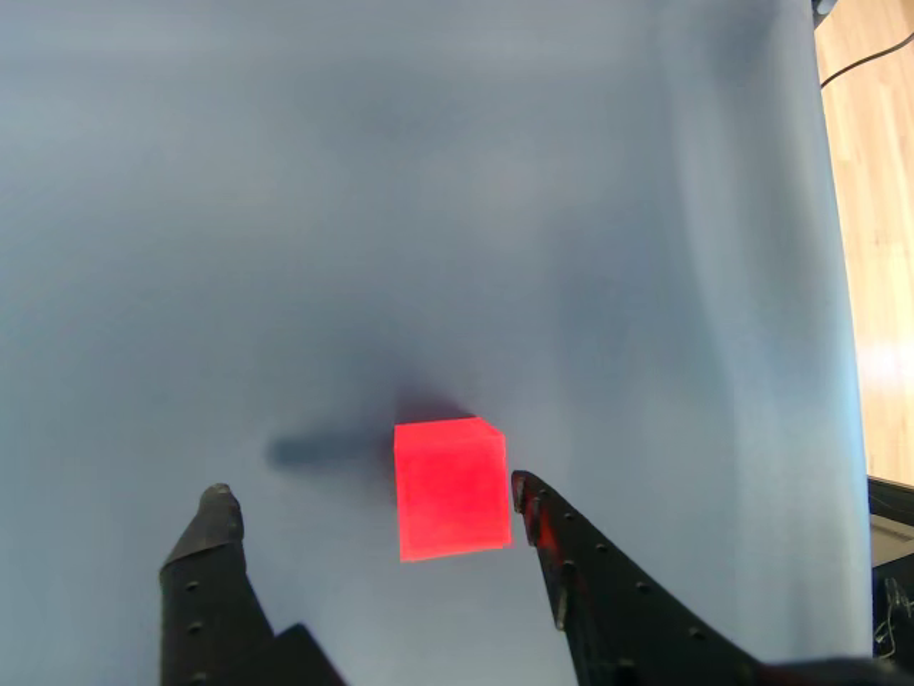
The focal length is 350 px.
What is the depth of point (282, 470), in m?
0.14
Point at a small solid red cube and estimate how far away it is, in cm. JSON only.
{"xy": [452, 465], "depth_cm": 11.1}
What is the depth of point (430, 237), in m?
0.15
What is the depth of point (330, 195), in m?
0.15
